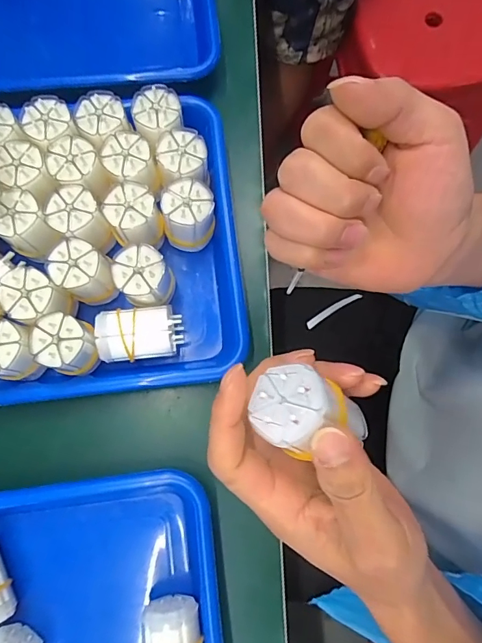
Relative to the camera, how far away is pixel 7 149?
13.08 inches

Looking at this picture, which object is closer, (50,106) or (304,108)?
(50,106)

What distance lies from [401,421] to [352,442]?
29.2cm

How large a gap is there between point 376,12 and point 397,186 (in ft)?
2.412

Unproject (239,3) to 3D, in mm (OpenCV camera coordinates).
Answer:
(-2, -332, 458)

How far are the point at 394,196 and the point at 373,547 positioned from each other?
0.545 ft

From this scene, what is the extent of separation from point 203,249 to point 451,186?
0.691 feet

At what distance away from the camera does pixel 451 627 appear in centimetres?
24.8

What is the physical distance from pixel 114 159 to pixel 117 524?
27.9cm

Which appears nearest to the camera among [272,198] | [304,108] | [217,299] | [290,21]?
[272,198]

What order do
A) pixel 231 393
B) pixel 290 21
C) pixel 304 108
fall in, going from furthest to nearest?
pixel 304 108, pixel 290 21, pixel 231 393

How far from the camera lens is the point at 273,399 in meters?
0.205

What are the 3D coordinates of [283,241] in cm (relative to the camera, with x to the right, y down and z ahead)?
(2.2, -4.1, 22.7)

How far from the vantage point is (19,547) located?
33.1 cm

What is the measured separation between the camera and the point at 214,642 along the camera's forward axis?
306 mm

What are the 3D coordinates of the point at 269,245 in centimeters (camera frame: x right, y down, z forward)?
(1.5, -4.0, 23.4)

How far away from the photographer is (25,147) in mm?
333

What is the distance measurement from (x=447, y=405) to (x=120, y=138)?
364 mm

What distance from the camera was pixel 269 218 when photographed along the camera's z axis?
0.740 ft

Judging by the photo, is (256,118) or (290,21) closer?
(256,118)

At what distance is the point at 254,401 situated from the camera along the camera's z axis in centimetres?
20.8

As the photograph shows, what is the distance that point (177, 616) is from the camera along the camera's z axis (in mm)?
294

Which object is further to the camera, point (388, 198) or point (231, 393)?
point (388, 198)
